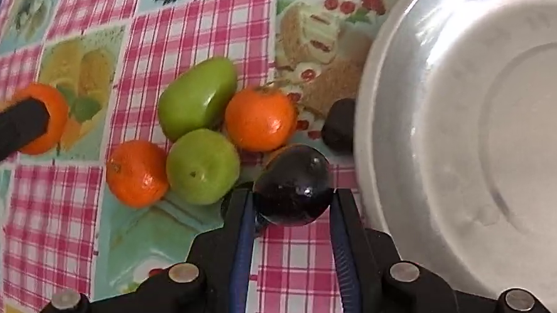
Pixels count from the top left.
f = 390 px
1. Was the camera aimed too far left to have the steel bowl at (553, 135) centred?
yes
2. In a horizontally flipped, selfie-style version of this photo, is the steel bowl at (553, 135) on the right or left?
left
